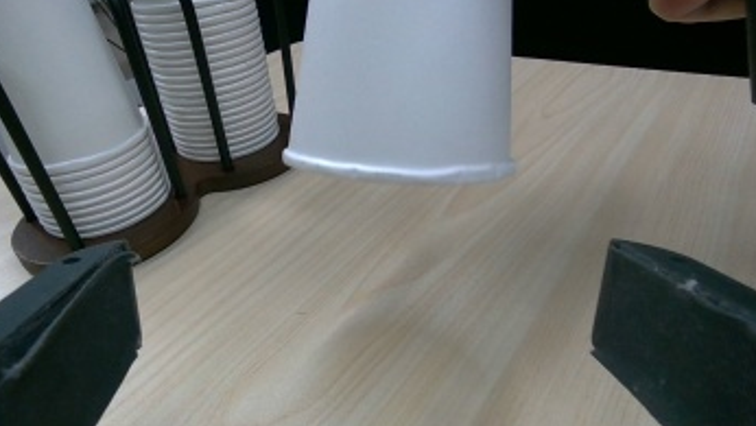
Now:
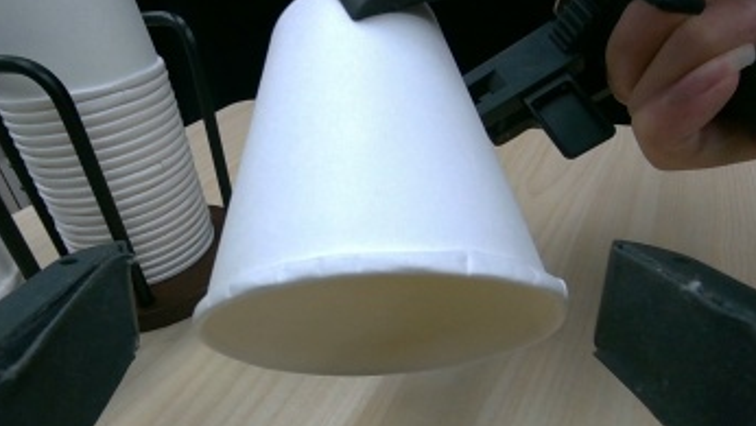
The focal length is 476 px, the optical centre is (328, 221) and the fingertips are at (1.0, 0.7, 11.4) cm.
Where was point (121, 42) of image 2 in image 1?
out of view
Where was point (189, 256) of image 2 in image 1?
[260, 141]
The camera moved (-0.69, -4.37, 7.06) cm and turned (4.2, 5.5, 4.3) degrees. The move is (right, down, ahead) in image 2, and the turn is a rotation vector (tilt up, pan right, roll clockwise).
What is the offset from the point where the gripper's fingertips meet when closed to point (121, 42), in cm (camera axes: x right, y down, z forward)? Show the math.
Match in image 1: out of view, so can't triangulate
Depth by eye ≈ 19.6 cm
Right of the camera = (x − centre x) × depth / focal length = (121 − 328) × 19.6 / 476 = -8.5 cm
Down from the camera = (y − centre y) × depth / focal length = (42 − 221) × 19.6 / 476 = -7.4 cm
Offset = (right, down, depth) − fingertips = (-8.5, -7.4, 19.6) − (1.0, 0.7, 11.4) = (-9.5, -8.1, 8.2) cm
Between the fingers? no
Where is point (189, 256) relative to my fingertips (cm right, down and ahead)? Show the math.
Match in image 1: (260, 141)
Lens distortion: small
Without the rotation = (260, 141) rotated by (-4.2, -5.5, -4.3) degrees = (209, 182)
Disparity in y = 182 − 256 = -74 px
Pixels from centre = 182 − 221 = -39 px
Depth = (focal length × move down − pixels from centre × move ahead) / disparity = (476 × (-4.37) − (-39) × 7.06) / (-74) = (-2080.12 − (-275.34)) / (-74) = -1804.78 / (-74) = 24.4 cm
Right of the camera = (x − centre x) × depth / focal length = (189 − 328) × 24.4 / 476 = -7.1 cm
Down from the camera = (y − centre y) × depth / focal length = (256 − 221) × 24.4 / 476 = 1.8 cm
Offset = (right, down, depth) − fingertips = (-7.1, 1.8, 24.4) − (1.0, 0.7, 11.4) = (-8.1, 1.1, 13.0) cm
Between the fingers? no
